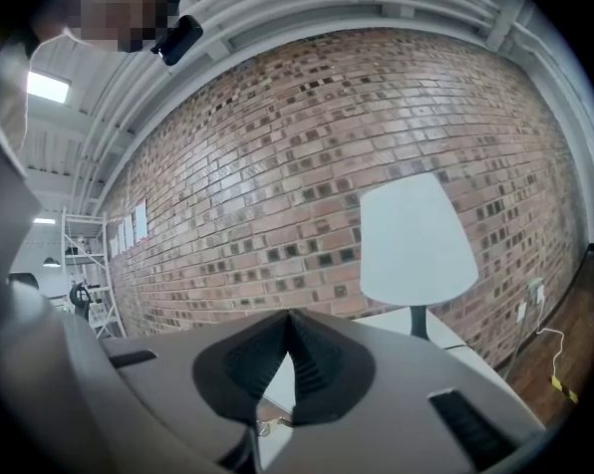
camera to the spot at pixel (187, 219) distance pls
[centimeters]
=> 65.5
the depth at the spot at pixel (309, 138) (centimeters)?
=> 51.5
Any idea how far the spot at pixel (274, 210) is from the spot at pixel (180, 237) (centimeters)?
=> 55.0
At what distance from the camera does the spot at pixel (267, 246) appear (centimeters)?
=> 55.6
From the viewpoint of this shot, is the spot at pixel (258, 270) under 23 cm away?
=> No.
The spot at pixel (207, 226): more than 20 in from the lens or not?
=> Yes.
